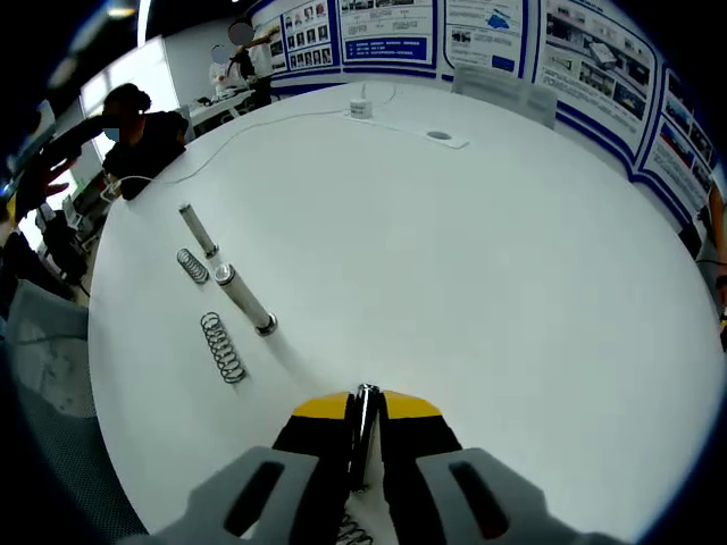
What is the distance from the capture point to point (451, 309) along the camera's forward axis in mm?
151

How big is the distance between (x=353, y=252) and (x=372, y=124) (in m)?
0.325

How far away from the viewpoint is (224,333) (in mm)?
143

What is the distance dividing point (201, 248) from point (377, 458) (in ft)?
0.776

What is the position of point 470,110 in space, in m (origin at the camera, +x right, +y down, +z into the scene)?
(0.279, -0.461, 0.482)

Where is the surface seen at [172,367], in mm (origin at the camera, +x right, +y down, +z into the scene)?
(-149, 66, 128)

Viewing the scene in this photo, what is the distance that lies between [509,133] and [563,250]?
378mm

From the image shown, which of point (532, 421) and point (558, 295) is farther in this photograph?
point (558, 295)

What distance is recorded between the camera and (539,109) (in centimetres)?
56.0

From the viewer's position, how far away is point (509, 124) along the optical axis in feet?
1.444

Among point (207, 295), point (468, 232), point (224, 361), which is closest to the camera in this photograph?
point (224, 361)

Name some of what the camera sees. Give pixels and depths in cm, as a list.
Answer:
- short silver metal pin [365,400]: 11.3 cm

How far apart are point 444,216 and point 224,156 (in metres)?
0.412

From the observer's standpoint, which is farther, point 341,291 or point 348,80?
point 348,80

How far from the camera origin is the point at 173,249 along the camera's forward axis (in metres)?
0.204

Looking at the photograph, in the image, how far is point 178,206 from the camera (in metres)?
0.261

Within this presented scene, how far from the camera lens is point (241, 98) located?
4.517 ft

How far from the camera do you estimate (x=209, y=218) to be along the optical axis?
229 millimetres
